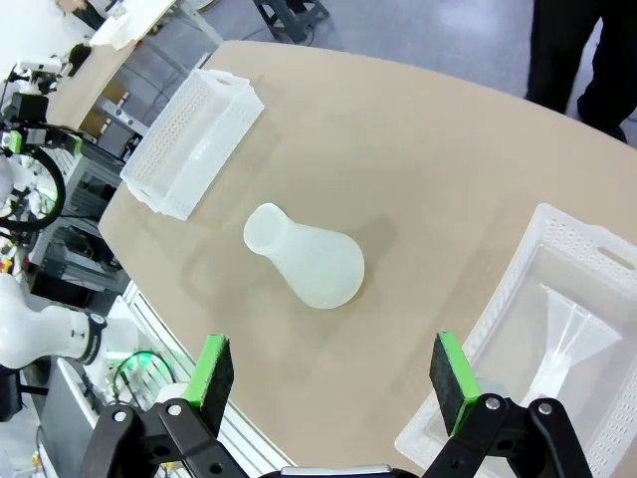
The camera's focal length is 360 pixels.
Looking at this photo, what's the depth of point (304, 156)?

571 millimeters.

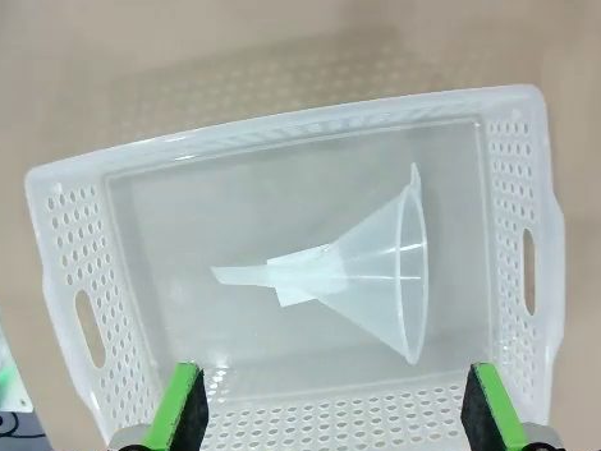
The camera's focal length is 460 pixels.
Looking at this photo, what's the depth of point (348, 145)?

293 millimeters.

